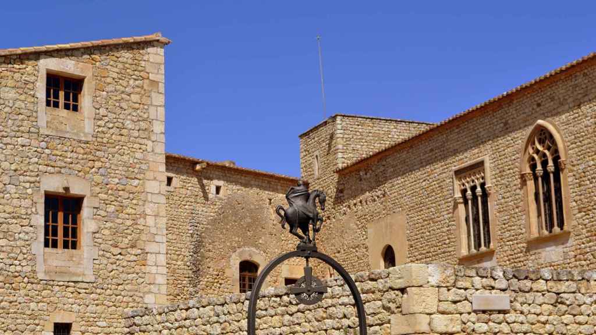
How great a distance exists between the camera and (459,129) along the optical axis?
23.5 metres

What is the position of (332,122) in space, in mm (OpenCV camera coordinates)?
(965, -1278, 28531)

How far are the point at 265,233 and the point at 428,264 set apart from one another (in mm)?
15796

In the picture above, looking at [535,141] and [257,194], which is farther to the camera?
[257,194]

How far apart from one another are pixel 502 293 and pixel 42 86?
370 inches

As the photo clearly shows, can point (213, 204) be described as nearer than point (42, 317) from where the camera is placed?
No

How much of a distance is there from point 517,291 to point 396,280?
1.65 metres

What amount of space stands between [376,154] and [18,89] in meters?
11.2

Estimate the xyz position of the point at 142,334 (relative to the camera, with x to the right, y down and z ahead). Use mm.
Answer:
(-2569, 2771, 16672)

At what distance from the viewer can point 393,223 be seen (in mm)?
25656

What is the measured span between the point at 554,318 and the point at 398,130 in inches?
652

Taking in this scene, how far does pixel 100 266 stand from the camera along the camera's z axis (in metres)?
17.9

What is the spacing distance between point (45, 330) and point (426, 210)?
1061cm

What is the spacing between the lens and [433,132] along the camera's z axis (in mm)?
24312

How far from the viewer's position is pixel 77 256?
58.0 ft

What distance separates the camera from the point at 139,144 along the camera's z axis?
62.1ft

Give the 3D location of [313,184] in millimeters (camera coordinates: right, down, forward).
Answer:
(449, 499, 29281)

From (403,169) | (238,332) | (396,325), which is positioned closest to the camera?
(396,325)

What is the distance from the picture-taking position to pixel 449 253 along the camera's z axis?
23.6m

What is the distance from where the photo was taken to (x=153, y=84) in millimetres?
19438

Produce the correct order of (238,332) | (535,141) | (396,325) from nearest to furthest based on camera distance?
(396,325) < (238,332) < (535,141)

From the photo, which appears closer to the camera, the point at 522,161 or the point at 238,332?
the point at 238,332

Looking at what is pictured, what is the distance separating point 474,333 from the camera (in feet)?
40.2
